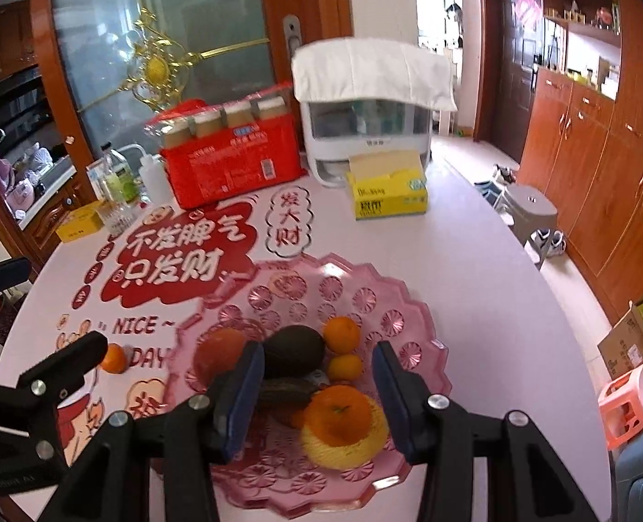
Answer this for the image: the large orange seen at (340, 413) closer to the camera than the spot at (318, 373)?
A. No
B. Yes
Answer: B.
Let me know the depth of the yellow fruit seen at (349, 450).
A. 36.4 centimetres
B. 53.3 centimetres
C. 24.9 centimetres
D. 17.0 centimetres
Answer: D.
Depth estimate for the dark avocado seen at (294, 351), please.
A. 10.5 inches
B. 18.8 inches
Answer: A.
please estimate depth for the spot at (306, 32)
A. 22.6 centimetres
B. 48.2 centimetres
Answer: B.
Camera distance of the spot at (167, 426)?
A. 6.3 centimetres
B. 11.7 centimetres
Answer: A.
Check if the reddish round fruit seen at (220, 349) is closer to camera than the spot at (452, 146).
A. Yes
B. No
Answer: A.
